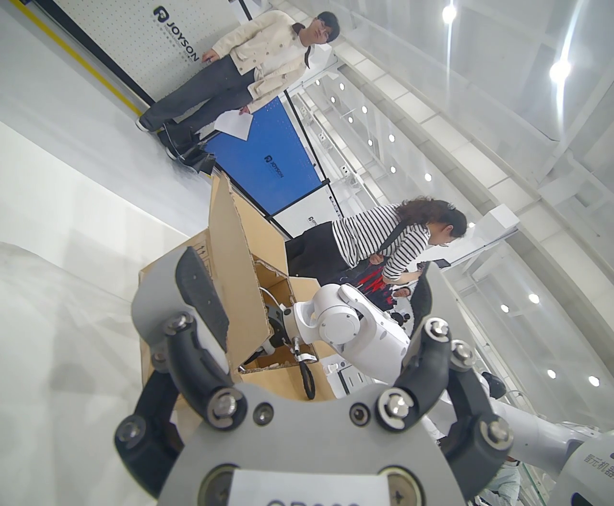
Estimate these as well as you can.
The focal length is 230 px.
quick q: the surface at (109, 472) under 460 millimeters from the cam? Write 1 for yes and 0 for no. 1
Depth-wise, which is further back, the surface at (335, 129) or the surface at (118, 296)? I think the surface at (335, 129).
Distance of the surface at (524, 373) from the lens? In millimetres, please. The camera is 4616 millimeters from the surface at (524, 373).
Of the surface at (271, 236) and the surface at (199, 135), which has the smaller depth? I'd say the surface at (271, 236).
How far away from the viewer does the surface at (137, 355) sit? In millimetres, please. The depth is 332 millimeters.
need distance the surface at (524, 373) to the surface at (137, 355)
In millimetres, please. ~6958 millimeters
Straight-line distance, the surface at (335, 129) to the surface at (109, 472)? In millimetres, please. Best guess: 7182 millimeters.
